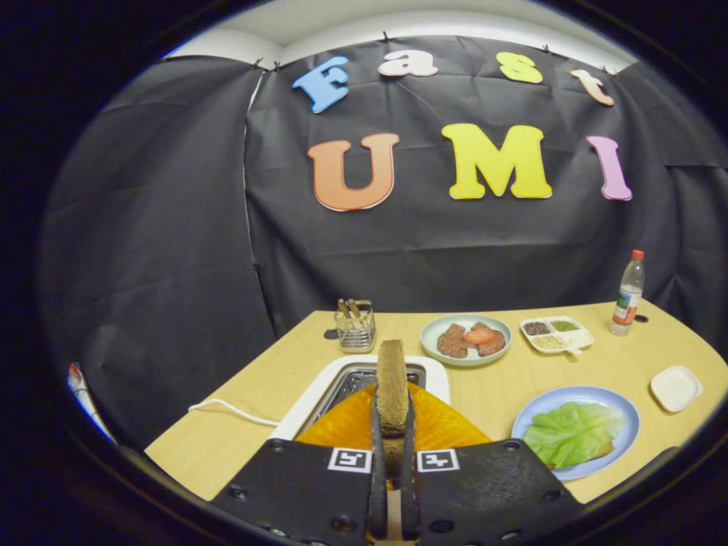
1. How far from the camera would you say the white divided tray @ (582, 337) is (inches)? Say it as you would aloud.
fourteen inches
2. camera to the surface at (218, 301) distance pls
Answer in inches. Say it as you would aloud.
twenty-eight inches
3. What's the depth of the surface at (280, 215) in this frame (inches)? Say it as you would aloud.
thirty-one inches
4. how much further is the surface at (393, 262) than the tomato slice @ (478, 335) from the cam
Answer in inches. Say it as you would aloud.
twelve inches
5. Tell me how far it is between the white divided tray @ (582, 337) and the surface at (522, 109). Answer in inches. Say it as you would aloud.
thirty-five inches
